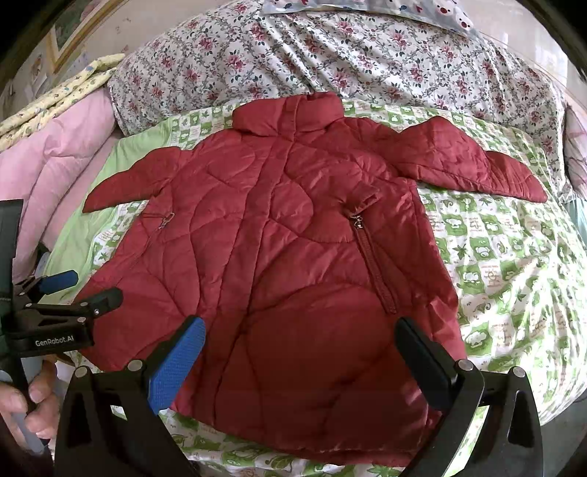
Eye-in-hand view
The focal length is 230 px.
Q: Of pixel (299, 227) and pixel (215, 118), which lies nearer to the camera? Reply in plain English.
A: Pretty sure it's pixel (299, 227).
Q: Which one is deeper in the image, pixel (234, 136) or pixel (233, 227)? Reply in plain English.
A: That would be pixel (234, 136).
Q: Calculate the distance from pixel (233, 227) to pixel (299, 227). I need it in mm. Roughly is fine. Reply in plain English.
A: Approximately 93 mm.
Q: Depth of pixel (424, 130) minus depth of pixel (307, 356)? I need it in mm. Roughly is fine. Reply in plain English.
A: by 163 mm
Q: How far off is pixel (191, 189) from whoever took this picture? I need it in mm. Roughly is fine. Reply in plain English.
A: 372 mm.
